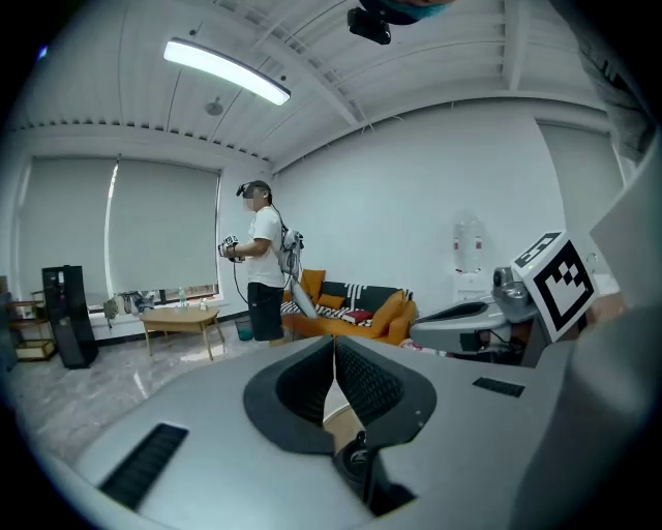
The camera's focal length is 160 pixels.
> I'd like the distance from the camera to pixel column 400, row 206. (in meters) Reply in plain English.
Roughly 1.71m from the viewpoint.
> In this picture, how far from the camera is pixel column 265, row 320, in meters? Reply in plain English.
Around 1.08m.
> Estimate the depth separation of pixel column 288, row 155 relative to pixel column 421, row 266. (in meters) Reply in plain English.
Approximately 1.03m.
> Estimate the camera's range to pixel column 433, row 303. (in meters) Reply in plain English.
I'd estimate 1.51m.
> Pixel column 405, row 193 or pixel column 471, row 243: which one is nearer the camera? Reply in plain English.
Pixel column 471, row 243, by the look of it.
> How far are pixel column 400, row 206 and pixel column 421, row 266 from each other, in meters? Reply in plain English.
Best guess: 0.74m.
